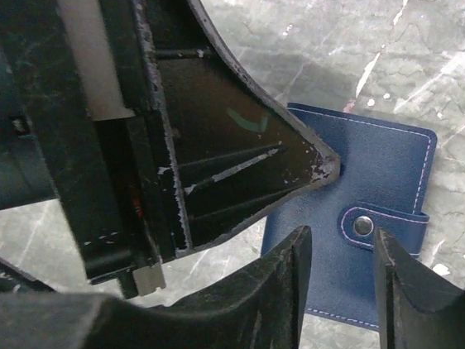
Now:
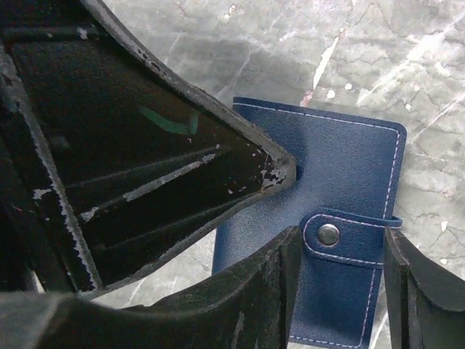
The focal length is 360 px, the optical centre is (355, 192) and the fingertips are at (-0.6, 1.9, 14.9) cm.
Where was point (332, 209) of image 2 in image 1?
[367, 203]
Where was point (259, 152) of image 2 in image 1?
[311, 149]
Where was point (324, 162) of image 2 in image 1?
[363, 161]
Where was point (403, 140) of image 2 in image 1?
[433, 145]
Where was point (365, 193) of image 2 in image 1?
[397, 190]
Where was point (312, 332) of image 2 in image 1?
[344, 311]
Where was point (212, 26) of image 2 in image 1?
[272, 41]
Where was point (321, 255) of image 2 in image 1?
[356, 243]
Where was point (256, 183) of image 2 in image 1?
[307, 175]
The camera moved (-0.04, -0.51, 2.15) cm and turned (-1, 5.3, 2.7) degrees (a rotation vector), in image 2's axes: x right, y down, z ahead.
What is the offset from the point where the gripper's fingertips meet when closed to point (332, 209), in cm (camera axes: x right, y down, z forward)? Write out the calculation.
Match in image 1: (367, 203)
Lens distortion: small
With the camera's turn undone = (367, 203) rotated by (1, -5.3, -2.7) degrees = (334, 197)
Shift in y = 197 - 209 = -12 px
Pixels from centre = 197 - 192 = 5 px
Depth = (focal length × move down - pixels from centre × move ahead) / shift = (360 × (-0.51) - 5 × 2.15) / (-12) = (-183.6 - 10.75) / (-12) = -194.35 / (-12) = 16.2 cm
Right of the camera = (x - centre x) × depth / focal length = (332 - 355) × 16.2 / 360 = -1.0 cm
Down from the camera = (y - centre y) × depth / focal length = (209 - 192) × 16.2 / 360 = 0.8 cm
Offset = (right, down, depth) - fingertips = (-1.0, 0.8, 16.2) - (-0.6, 1.9, 14.9) = (-0.4, -1.1, 1.3) cm
Between the fingers? no
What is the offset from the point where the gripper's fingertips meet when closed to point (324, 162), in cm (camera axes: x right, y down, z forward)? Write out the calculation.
Match in image 1: (363, 161)
Lens distortion: small
With the camera's turn undone = (363, 161) rotated by (1, -5.3, -2.7) degrees = (328, 155)
Shift in y = 155 - 162 = -7 px, too small to triangulate
Estimated depth ≈ 15.4 cm
Right of the camera = (x - centre x) × depth / focal length = (324 - 355) × 15.4 / 360 = -1.3 cm
Down from the camera = (y - centre y) × depth / focal length = (162 - 192) × 15.4 / 360 = -1.3 cm
Offset = (right, down, depth) - fingertips = (-1.3, -1.3, 15.4) - (-0.6, 1.9, 14.9) = (-0.7, -3.2, 0.5) cm
Between the fingers? no
